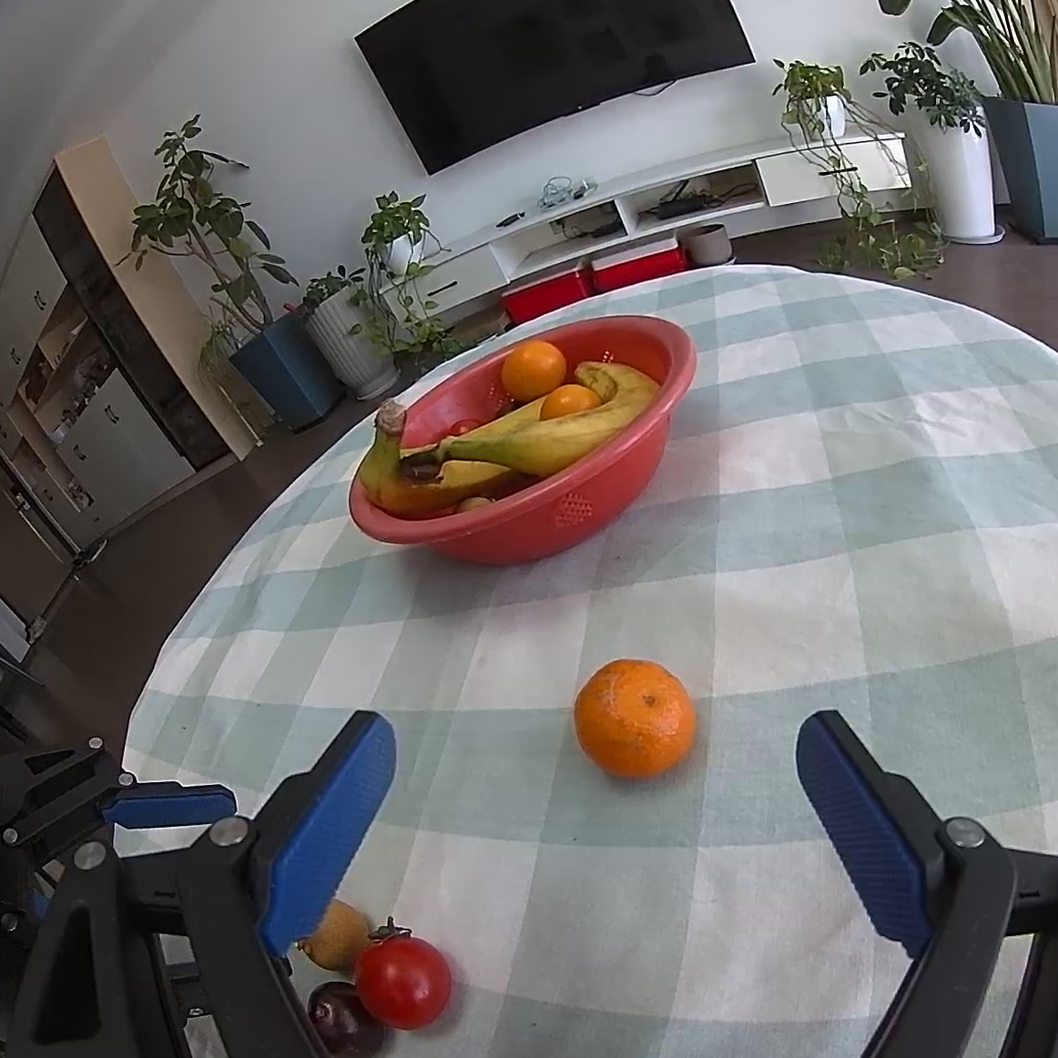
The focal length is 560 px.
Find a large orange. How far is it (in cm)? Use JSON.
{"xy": [634, 711], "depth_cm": 15.9}
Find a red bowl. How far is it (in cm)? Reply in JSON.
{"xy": [634, 341], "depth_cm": 29.9}
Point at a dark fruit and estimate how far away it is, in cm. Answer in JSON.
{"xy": [335, 1011], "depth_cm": 11.7}
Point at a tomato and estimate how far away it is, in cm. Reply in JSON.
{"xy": [401, 978], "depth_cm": 12.2}
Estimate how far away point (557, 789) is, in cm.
17.9
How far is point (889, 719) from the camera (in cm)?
15.0
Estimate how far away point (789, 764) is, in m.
0.155
